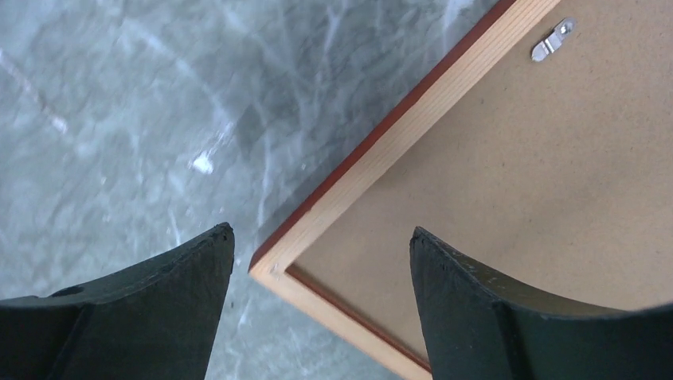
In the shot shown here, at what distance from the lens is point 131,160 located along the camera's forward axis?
17.4cm

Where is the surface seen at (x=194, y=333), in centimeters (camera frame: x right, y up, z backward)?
(-4.4, -4.5, -10.6)

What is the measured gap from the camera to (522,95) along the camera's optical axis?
0.17 meters

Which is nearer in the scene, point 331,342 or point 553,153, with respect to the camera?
point 553,153

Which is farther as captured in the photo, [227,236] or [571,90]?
[571,90]

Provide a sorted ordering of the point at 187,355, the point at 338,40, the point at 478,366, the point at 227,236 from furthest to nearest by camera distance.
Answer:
1. the point at 338,40
2. the point at 227,236
3. the point at 187,355
4. the point at 478,366

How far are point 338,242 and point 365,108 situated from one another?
0.244ft

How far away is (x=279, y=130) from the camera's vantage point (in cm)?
17.4

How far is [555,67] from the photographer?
0.16 metres

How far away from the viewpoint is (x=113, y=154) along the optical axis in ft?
0.56

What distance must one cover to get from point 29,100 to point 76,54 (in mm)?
34

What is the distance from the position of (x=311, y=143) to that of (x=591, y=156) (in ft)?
0.49

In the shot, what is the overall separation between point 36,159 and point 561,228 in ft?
0.94

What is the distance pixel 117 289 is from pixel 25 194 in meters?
0.15

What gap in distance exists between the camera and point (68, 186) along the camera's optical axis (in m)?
0.18

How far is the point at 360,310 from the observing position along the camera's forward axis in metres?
0.21

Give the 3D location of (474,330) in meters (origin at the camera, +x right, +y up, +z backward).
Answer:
(0.032, -0.032, -0.079)

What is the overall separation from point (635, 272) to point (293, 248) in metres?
0.21

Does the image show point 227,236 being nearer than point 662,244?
Yes

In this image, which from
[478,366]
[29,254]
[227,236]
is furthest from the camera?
[29,254]

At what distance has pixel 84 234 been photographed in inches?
7.40

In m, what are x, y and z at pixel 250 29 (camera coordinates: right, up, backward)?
(-0.039, 0.073, -0.155)

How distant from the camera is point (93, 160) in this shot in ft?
0.57
